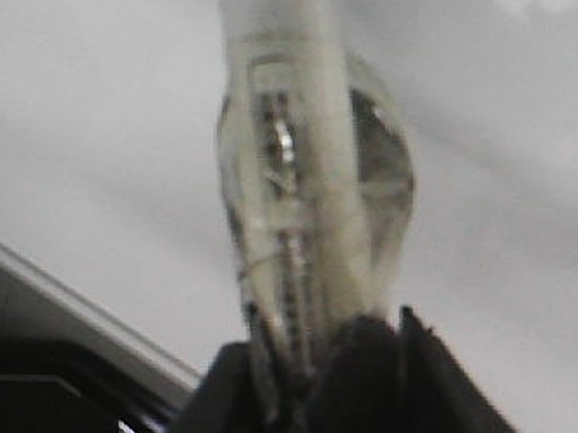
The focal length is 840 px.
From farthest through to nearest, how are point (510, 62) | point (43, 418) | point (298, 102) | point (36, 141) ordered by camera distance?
point (43, 418) > point (36, 141) > point (510, 62) > point (298, 102)

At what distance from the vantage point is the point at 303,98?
9.5cm

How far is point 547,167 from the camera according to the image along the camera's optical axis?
6.34 inches

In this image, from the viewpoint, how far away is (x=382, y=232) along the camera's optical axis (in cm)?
11.2

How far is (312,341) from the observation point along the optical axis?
0.326ft

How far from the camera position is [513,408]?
0.223 m

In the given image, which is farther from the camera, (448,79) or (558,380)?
(558,380)

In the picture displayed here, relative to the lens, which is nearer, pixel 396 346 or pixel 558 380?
pixel 396 346

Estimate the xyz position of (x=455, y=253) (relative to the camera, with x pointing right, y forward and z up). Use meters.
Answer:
(0.038, 0.192, -0.008)

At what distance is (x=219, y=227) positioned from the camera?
232 mm

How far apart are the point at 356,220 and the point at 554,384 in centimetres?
12.4

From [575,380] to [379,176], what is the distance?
11.2cm

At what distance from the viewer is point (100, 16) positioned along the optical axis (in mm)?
198

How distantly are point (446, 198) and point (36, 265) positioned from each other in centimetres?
18.4

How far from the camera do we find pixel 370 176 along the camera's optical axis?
111 mm

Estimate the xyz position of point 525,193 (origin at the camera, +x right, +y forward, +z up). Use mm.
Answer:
(47, 168, 5)

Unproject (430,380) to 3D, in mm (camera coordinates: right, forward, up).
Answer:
(16, 96, -19)

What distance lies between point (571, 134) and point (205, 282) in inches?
5.25

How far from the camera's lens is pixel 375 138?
11.2 centimetres

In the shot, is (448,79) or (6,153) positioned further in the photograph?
(6,153)

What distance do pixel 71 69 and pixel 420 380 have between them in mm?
150

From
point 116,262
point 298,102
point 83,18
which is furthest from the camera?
point 116,262

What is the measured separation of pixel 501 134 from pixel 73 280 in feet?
0.620
